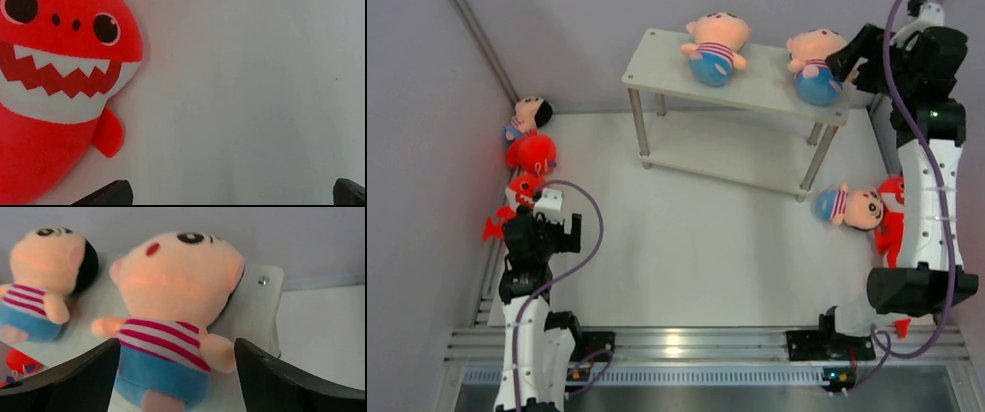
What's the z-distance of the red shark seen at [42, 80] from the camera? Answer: 23.9 cm.
